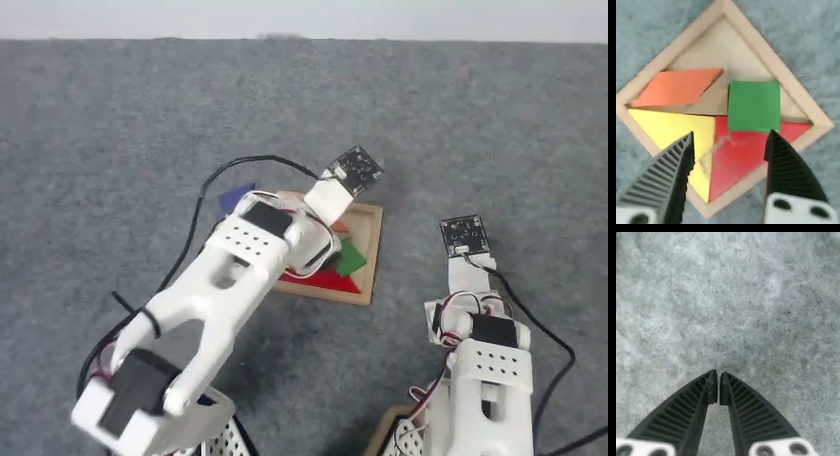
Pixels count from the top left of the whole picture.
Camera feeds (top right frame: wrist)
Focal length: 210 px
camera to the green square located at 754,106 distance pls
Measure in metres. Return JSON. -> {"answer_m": 0.151}
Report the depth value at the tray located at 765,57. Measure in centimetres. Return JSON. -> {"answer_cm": 15.3}
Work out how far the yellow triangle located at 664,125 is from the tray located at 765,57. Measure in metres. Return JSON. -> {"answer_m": 0.090}
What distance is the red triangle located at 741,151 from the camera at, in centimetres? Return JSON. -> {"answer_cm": 15.9}
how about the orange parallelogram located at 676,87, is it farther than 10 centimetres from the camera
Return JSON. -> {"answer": true}
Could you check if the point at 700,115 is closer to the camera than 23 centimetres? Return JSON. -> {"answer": true}
